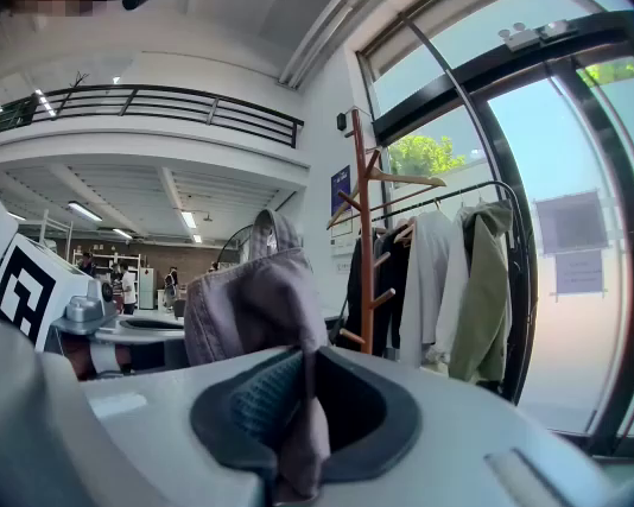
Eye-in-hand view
Say which is nearer to the lens: point x=159, y=183 or point x=336, y=266. Answer: Point x=336, y=266.
Please determine whether point x=419, y=168 is closer to the camera than point x=228, y=173. (Y/N) Answer: Y.
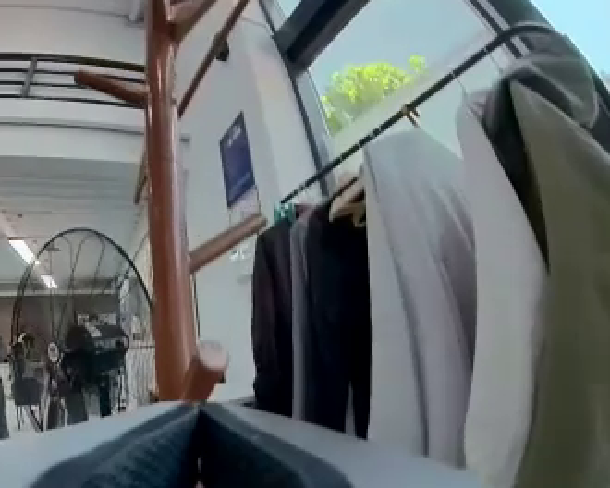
Say which is nearer to the lens: point x=195, y=235 or point x=219, y=307. Answer: Point x=219, y=307.
Please determine whether point x=185, y=256 is closer to the camera than point x=132, y=418. (Y/N) Answer: N.
